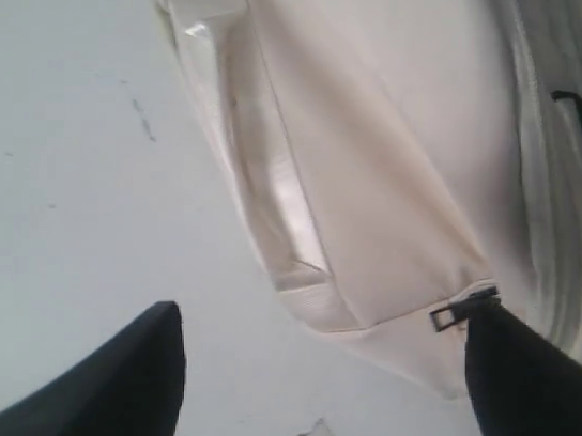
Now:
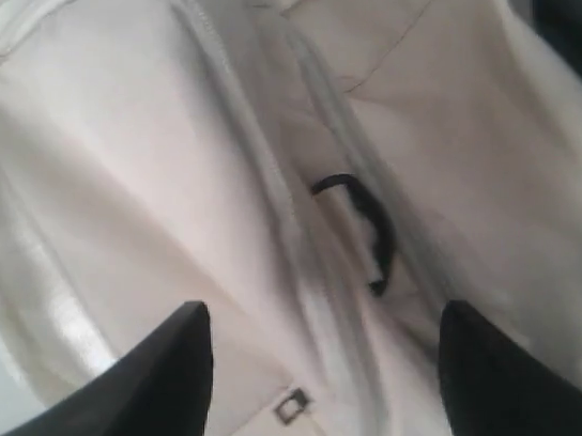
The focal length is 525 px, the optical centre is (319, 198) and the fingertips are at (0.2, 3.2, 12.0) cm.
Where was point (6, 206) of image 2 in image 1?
[255, 73]
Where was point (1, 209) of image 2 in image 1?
[251, 78]
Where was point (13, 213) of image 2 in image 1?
[259, 79]
